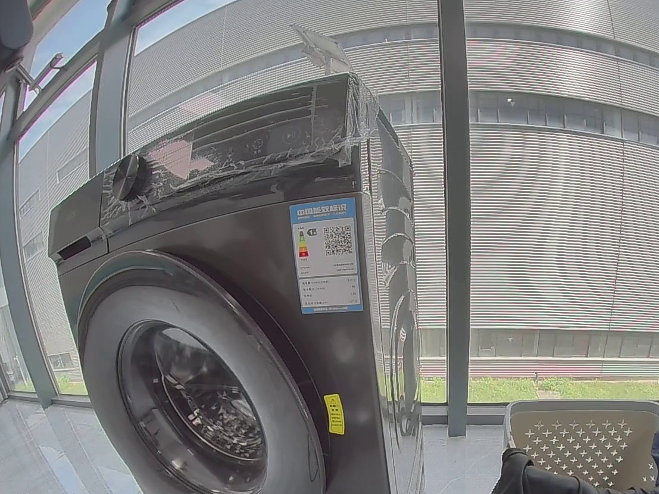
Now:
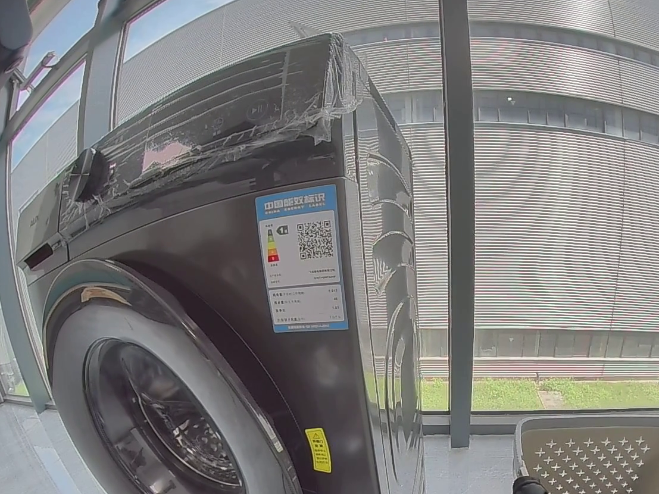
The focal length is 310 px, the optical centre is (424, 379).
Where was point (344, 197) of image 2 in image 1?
[361, 208]
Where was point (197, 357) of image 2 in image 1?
[239, 331]
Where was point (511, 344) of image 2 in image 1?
[510, 345]
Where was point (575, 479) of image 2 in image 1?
[562, 460]
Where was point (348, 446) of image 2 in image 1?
[359, 417]
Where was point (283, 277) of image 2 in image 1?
[311, 269]
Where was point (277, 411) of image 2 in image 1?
[302, 381]
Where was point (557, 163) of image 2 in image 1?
[554, 163]
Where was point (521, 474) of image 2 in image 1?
[509, 446]
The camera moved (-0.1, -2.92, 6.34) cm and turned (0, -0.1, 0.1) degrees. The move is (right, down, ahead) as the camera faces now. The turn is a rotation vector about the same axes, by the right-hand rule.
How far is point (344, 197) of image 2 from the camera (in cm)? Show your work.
In image 1: (361, 208)
Lens distortion: too large to triangulate
Depth ≈ 19.9 cm
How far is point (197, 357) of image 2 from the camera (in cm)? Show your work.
In image 1: (239, 331)
Lens distortion: too large to triangulate
Depth ≈ 21.3 cm
